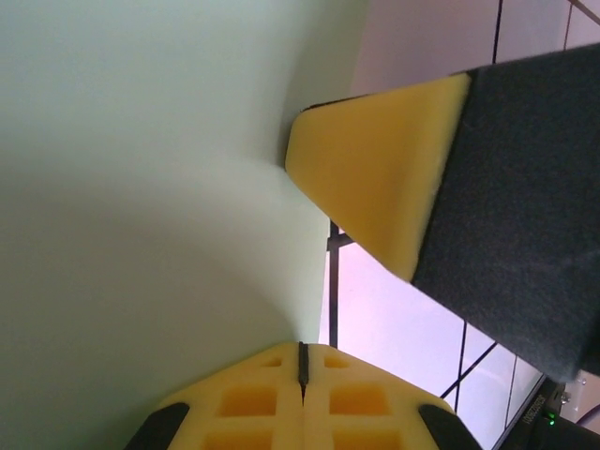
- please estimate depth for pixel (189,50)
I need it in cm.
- Roughly 6.9 centimeters
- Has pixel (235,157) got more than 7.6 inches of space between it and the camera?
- No
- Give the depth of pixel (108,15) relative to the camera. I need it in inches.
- Roughly 2.3 inches
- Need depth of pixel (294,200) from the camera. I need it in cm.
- Roughly 9.4 centimeters
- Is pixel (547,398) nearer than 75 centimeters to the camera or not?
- Yes
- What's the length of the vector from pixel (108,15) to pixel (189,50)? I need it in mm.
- Roughly 14 millimeters
